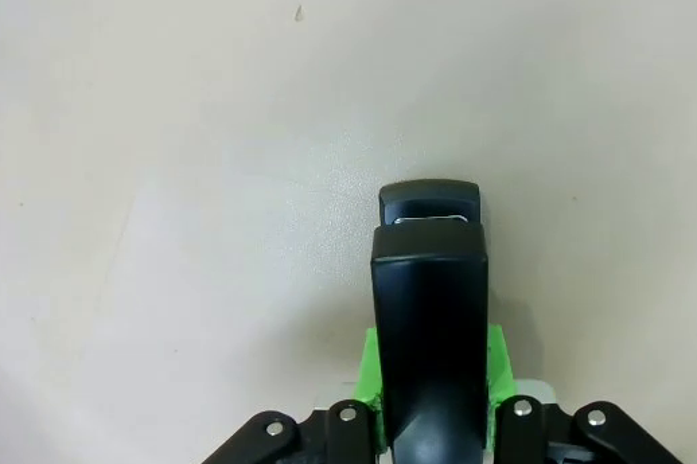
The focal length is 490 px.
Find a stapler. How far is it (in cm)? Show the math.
Position in the image: (432, 303)
Endpoints: (379, 348), (488, 346)
Size in the image = sqrt((488 - 379)^2 + (348 - 346)^2) = 109 px
True size ≈ 2.6 cm
Distance from the camera = focal length * true size / size in the image = 490 * 2.6 / 109 = 11.7 cm
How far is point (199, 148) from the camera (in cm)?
15.7
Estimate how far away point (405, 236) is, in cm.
11.3
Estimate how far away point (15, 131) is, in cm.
15.1
